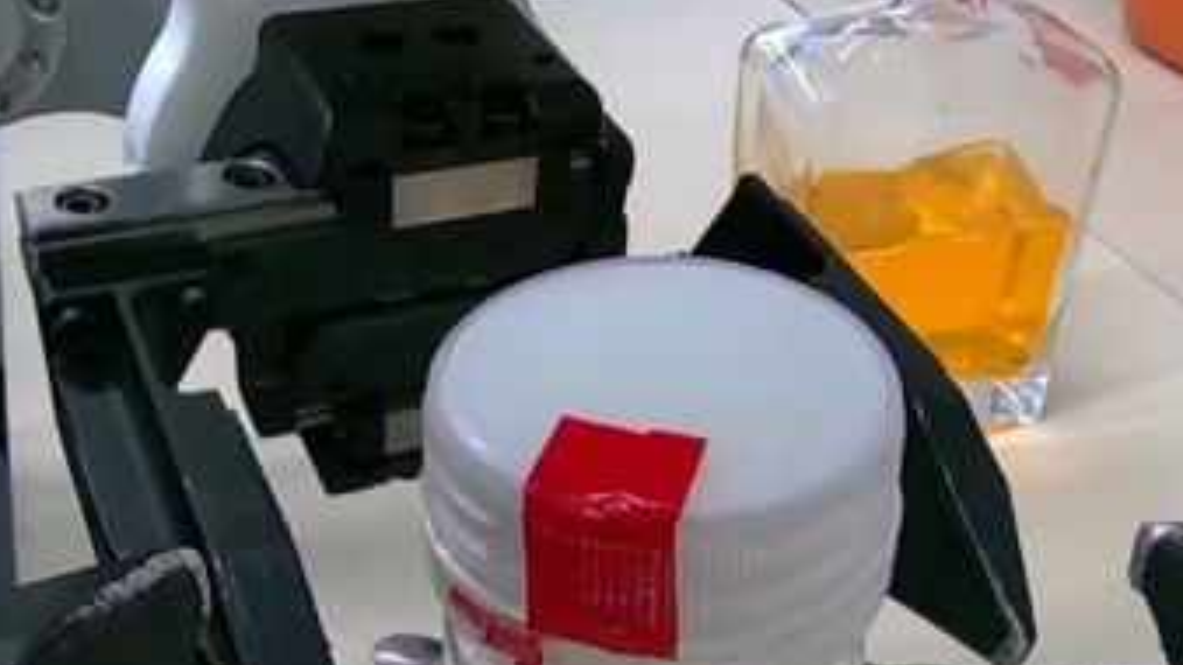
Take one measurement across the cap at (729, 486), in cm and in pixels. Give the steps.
Real span ≈ 3.2 cm
Edges: (425, 486), (897, 486)
Span in the image = 897 - 425 = 472 px
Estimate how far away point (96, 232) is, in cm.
15.6
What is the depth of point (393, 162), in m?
0.169
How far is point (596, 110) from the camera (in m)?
0.180
